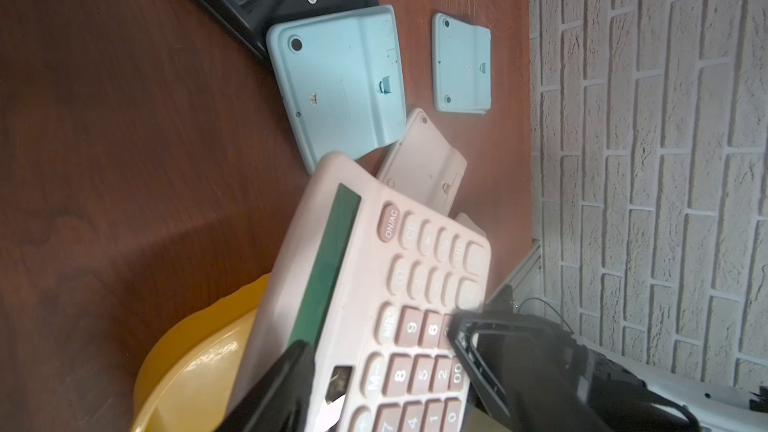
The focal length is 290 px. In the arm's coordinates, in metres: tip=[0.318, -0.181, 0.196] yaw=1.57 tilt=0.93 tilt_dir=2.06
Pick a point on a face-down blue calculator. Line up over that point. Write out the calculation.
Face-down blue calculator: at (333, 85)
Going straight down, the gripper lands at: (334, 306)
Error right in the picture ~ 0.083 m
Error up in the picture ~ 0.115 m
Picture right, in the arm's axes = (cos(yaw), sin(yaw)) = (cos(1.57), sin(1.57)) = (0.001, 1.000)
Picture up, in the arm's axes = (-sin(yaw), cos(yaw)) = (-1.000, 0.001)
Move = error right * picture right + error up * picture up = 0.083 * (0.001, 1.000) + 0.115 * (-1.000, 0.001) = (-0.115, 0.083) m
Target = tip + move = (0.318, -0.181) + (-0.115, 0.083) = (0.203, -0.098) m
Distance to move = sqrt((-0.115)**2 + 0.083**2) = 0.142 m
Lined up before the move (within 0.02 m)? 0.142 >= 0.02, so no
